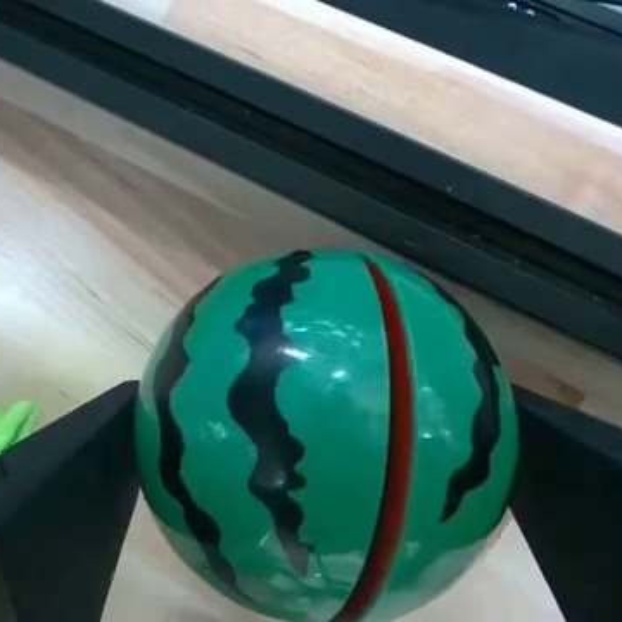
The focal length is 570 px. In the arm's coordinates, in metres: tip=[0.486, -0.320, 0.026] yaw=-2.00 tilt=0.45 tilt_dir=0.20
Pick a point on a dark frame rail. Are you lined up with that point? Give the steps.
Dark frame rail: pixel (420, 190)
Spot straight below the gripper: (331, 405)
Offset right in the picture ≈ 0.016 m
Offset up in the picture ≈ 0.042 m
Picture right, in the arm's axes = (cos(yaw), sin(yaw)) = (cos(-2.00), sin(-2.00)) = (-0.416, -0.909)
Picture up, in the arm's axes = (-sin(yaw), cos(yaw)) = (0.909, -0.416)
Move = offset right · picture right + offset up · picture up = 0.016 · (-0.416, -0.909) + 0.042 · (0.909, -0.416) = (0.032, -0.032) m
New position = tip + move = (0.486, -0.320) + (0.032, -0.032) = (0.518, -0.352) m
Distance to move = √(0.032² + (-0.032)²) = 0.045 m
Lined up (within 0.02 m)? 0.045 ≥ 0.02, so no
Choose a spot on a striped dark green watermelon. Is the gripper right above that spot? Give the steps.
Striped dark green watermelon: pixel (315, 380)
Spot straight below the gripper: (331, 405)
Offset right in the picture ≈ 0.003 m
Offset up in the picture ≈ 0.009 m
Picture right, in the arm's axes = (cos(yaw), sin(yaw)) = (cos(-2.00), sin(-2.00)) = (-0.416, -0.909)
Picture up, in the arm's axes = (-sin(yaw), cos(yaw)) = (0.909, -0.416)
Move = offset right · picture right + offset up · picture up = 0.003 · (-0.416, -0.909) + 0.009 · (0.909, -0.416) = (0.007, -0.006) m
New position = tip + move = (0.486, -0.320) + (0.007, -0.006) = (0.493, -0.326) m
Distance to move = √(0.007² + (-0.006)²) = 0.009 m
Lined up (within 0.02 m)? 0.009 < 0.02, so yes
